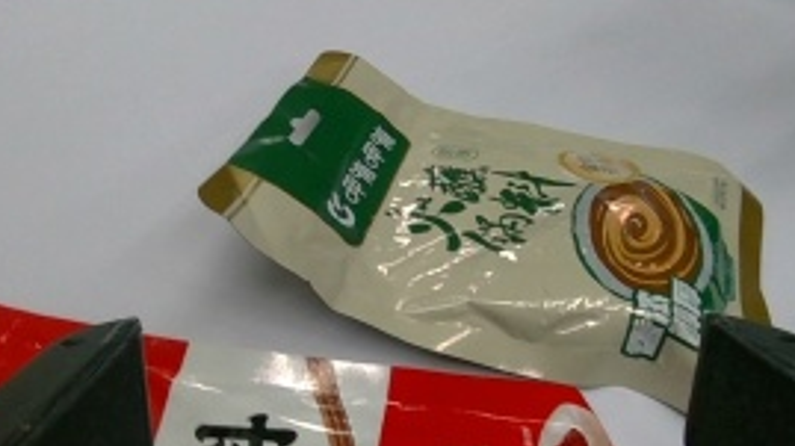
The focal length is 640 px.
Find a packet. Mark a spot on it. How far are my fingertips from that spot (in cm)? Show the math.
Where the fingertips would meet: pixel (407, 353), depth ≈ 11.4 cm
Packet: pixel (533, 246), depth ≈ 20.4 cm
Ahead = object depth - fingertip depth = 20.4 - 11.4 = 9.0 cm
Right of the fingertips ≈ 4.8 cm
Down from the fingertips ≈ -2.8 cm
Distance = sqrt(ahead^2 + right^2 + down^2) = sqrt(9.0^2 + 4.8^2 + (-2.8)^2) = 10.6 cm
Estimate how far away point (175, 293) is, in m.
0.203
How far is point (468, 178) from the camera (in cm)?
23.2
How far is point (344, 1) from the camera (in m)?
0.325
